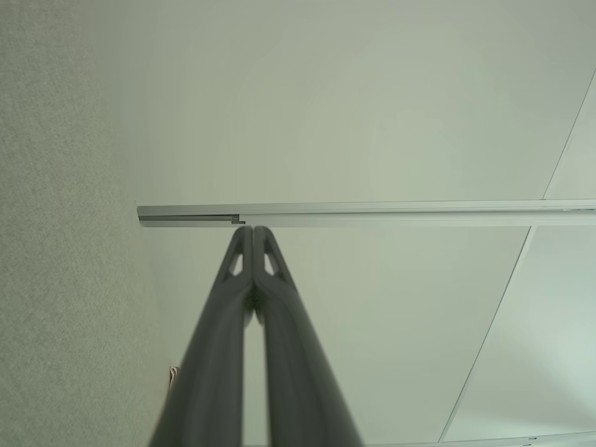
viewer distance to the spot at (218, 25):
53.7 centimeters
